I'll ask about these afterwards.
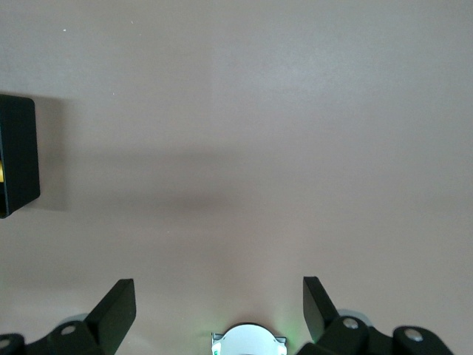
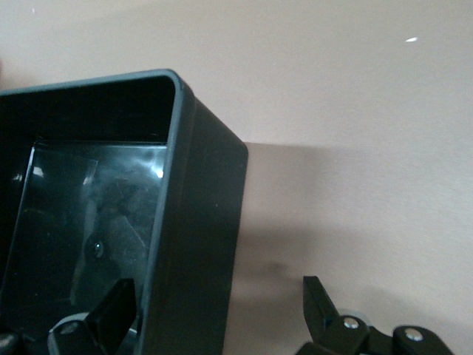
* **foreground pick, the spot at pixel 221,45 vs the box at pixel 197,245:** The box at pixel 197,245
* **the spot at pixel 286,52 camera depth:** 22.2 cm
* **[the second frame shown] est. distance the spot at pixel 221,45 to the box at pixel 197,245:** 18.0 cm
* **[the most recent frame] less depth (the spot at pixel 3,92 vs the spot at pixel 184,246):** The spot at pixel 184,246
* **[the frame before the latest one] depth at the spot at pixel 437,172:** 59.5 cm
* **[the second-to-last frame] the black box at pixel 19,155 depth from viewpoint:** 55.5 cm
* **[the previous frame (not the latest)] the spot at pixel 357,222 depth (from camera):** 63.2 cm
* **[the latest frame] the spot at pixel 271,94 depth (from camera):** 22.2 cm
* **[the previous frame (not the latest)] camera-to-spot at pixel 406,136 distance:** 58.0 cm
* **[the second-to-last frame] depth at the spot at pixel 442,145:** 58.0 cm
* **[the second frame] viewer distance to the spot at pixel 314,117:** 20.5 cm
